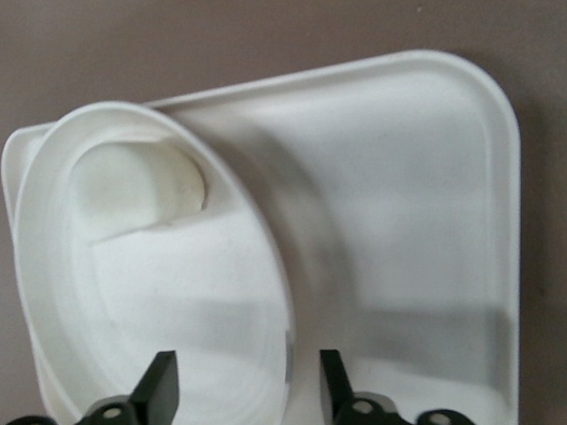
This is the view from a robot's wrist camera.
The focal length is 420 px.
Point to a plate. (175, 314)
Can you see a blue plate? no
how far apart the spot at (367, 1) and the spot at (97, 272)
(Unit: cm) 22.2 cm
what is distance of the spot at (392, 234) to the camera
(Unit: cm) 16.6 cm
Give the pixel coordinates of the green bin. not in this picture
